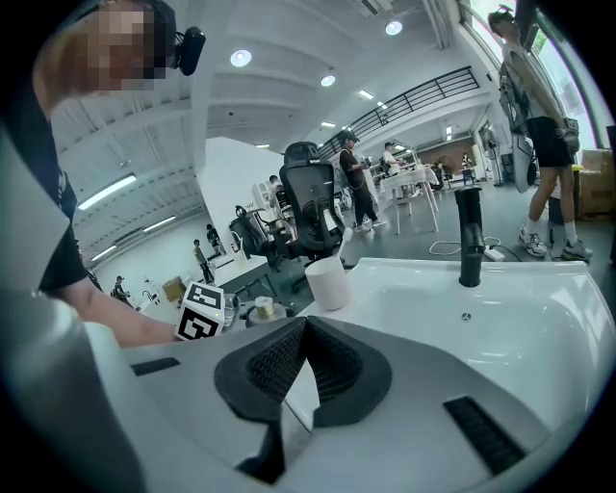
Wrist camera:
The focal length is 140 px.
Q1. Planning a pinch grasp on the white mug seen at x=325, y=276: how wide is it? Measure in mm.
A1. 76 mm

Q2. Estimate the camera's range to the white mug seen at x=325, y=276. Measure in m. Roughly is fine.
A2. 0.28 m

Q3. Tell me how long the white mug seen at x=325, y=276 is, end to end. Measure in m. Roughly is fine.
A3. 0.11 m

